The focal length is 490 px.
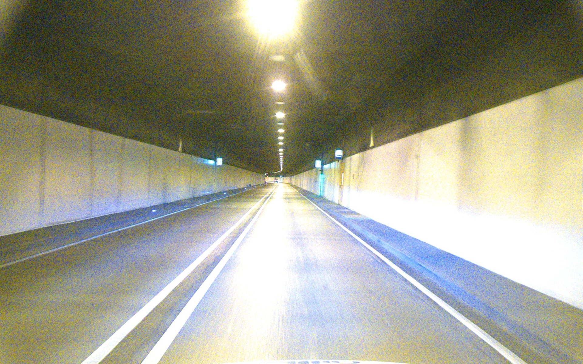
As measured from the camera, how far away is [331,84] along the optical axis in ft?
59.3

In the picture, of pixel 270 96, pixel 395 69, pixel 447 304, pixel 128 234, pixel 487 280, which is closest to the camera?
pixel 447 304

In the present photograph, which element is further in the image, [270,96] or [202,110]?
[202,110]

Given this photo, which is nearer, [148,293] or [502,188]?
[148,293]

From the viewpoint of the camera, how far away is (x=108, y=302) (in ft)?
19.9

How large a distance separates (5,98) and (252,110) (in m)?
15.5

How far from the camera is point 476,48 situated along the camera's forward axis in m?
9.26

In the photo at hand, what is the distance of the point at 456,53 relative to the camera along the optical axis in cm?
1029

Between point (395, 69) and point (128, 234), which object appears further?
point (395, 69)

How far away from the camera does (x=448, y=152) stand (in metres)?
10.6

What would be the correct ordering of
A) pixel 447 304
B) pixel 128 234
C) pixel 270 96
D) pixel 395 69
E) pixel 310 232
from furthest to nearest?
pixel 270 96 > pixel 395 69 > pixel 310 232 > pixel 128 234 > pixel 447 304

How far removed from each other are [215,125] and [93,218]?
57.4 ft

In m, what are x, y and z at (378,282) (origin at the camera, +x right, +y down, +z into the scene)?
(1.26, 1.51, 7.52)

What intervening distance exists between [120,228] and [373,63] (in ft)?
29.7

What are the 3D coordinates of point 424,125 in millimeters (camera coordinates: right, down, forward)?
(3244, -1300, 12411)

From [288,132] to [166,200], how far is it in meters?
12.0

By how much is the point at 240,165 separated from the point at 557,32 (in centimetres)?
6408

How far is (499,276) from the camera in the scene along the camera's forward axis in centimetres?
740

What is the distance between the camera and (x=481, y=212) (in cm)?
869

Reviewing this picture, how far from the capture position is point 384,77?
658 inches

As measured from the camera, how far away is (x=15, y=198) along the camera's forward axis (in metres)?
11.0

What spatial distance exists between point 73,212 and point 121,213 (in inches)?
164

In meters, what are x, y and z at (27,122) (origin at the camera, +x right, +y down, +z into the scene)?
(-6.29, -1.26, 11.48)
